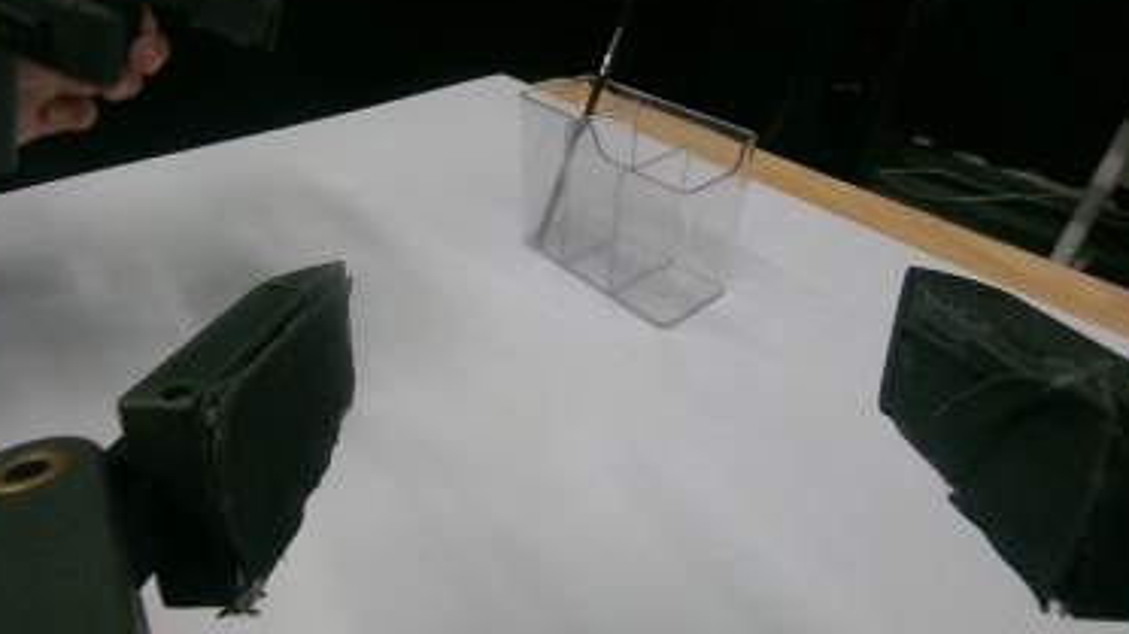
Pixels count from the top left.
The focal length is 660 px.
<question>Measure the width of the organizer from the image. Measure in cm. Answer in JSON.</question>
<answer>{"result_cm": 13.8}</answer>
